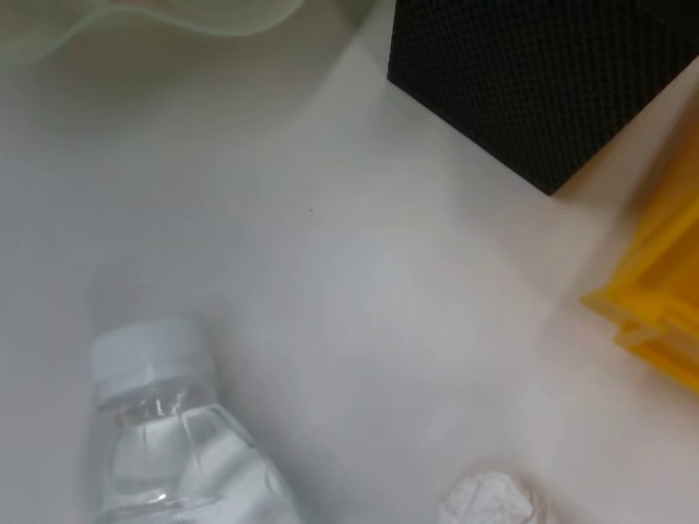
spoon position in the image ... Not found
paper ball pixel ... x=492, y=503
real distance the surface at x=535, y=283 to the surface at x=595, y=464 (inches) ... 2.3
